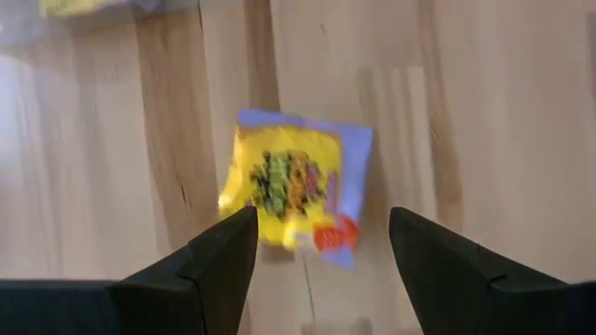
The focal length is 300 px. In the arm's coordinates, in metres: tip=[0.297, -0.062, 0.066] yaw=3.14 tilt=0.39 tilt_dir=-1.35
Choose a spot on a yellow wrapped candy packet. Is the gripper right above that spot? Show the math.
Yellow wrapped candy packet: at (293, 190)
Where the gripper would land: (328, 206)
Offset right in the picture ≈ -0.020 m
Offset up in the picture ≈ 0.009 m
Picture right, in the arm's axes = (cos(yaw), sin(yaw)) = (cos(3.14), sin(3.14)) = (-1.000, 0.002)
Picture up, in the arm's axes = (-sin(yaw), cos(yaw)) = (-0.002, -1.000)
Move = offset right * picture right + offset up * picture up = -0.020 * (-1.000, 0.002) + 0.009 * (-0.002, -1.000) = (0.020, -0.009) m
Target = tip + move = (0.297, -0.062) + (0.020, -0.009) = (0.317, -0.071) m
Length of the move = sqrt(0.020^2 + (-0.009)^2) = 0.022 m
Lined up (within 0.02 m)? 0.022 >= 0.02, so no
